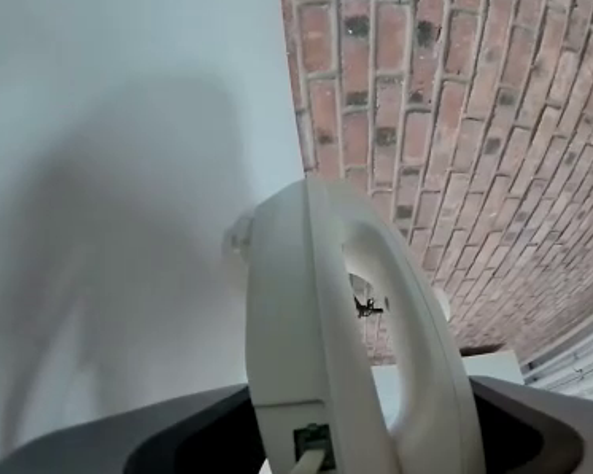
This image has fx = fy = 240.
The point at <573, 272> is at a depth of 0.57 m.
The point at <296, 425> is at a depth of 0.07 m.
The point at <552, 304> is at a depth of 0.74 m.
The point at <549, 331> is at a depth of 0.96 m.
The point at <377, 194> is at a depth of 0.52 m.
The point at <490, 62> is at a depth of 0.28 m.
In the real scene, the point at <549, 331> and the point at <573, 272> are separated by 0.83 m, point to point.
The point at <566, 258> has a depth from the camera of 0.53 m.
